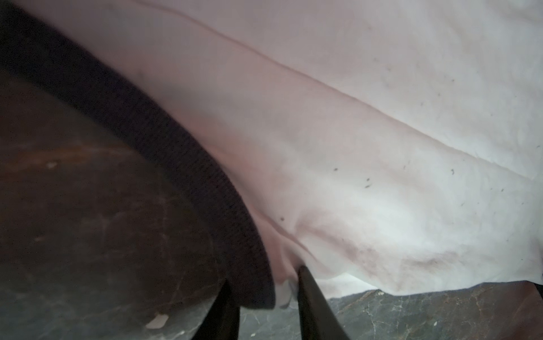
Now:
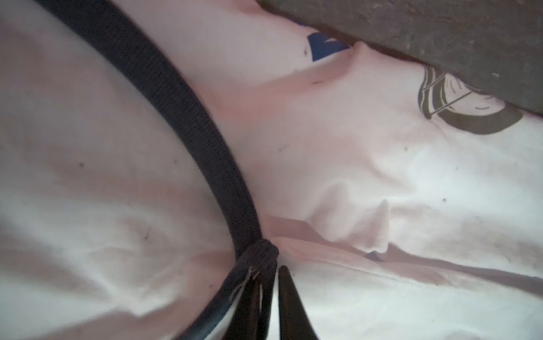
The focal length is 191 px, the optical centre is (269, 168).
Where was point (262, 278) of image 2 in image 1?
moved
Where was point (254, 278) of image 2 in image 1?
moved
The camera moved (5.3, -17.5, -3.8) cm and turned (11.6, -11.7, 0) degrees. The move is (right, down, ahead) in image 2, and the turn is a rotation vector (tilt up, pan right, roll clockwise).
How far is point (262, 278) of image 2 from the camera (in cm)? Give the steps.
In image 1: it moved, so can't triangulate
Estimated depth ≈ 8.8 cm
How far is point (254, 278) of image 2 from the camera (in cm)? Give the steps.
In image 1: it moved, so can't triangulate
Estimated depth ≈ 8.3 cm
